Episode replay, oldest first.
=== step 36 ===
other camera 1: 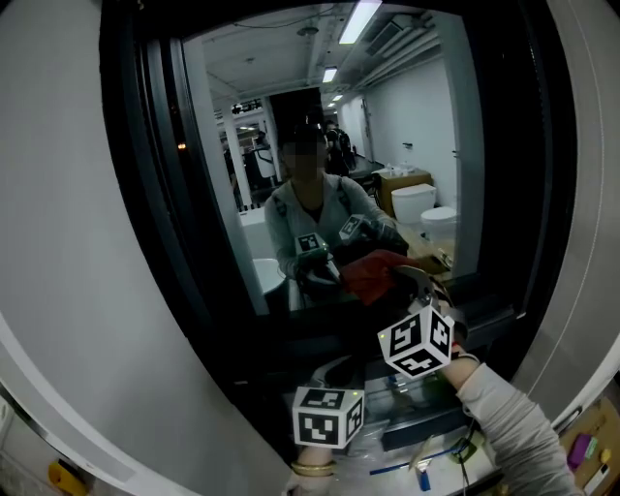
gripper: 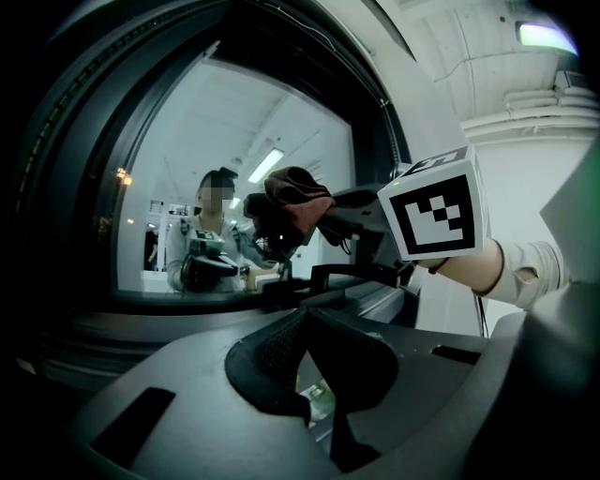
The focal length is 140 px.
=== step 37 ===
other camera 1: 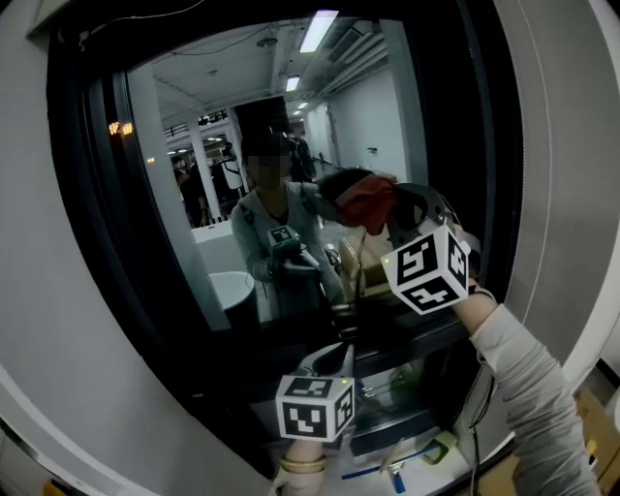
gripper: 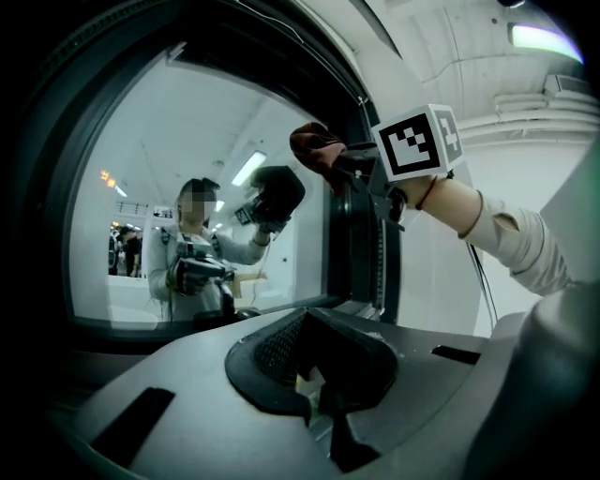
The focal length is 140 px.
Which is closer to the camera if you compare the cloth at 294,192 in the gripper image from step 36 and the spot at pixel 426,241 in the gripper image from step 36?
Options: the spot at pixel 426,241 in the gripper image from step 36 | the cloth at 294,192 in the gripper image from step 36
the spot at pixel 426,241 in the gripper image from step 36
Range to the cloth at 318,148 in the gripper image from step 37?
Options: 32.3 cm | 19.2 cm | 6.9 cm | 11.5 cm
19.2 cm
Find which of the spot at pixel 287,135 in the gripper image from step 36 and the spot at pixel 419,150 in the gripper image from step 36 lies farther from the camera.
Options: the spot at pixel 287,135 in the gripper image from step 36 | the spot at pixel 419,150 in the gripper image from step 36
the spot at pixel 287,135 in the gripper image from step 36
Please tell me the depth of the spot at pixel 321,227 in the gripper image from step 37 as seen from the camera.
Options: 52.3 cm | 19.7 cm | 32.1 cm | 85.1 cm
52.3 cm
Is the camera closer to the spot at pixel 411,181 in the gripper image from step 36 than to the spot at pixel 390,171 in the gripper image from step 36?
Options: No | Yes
Yes
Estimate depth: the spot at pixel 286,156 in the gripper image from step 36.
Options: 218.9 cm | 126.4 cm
218.9 cm
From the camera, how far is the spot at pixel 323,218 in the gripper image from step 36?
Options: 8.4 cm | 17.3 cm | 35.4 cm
17.3 cm
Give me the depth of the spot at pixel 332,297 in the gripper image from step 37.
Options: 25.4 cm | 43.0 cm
43.0 cm
